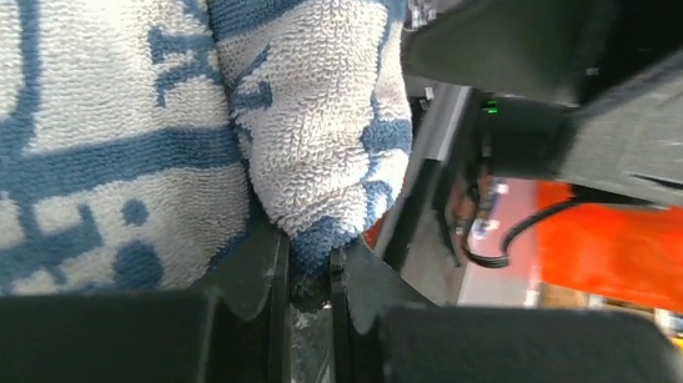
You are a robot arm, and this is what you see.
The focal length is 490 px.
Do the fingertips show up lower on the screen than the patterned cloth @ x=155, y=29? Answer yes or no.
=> Yes
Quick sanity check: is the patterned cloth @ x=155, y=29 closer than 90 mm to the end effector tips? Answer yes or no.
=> Yes
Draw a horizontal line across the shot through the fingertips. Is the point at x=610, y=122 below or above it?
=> Above
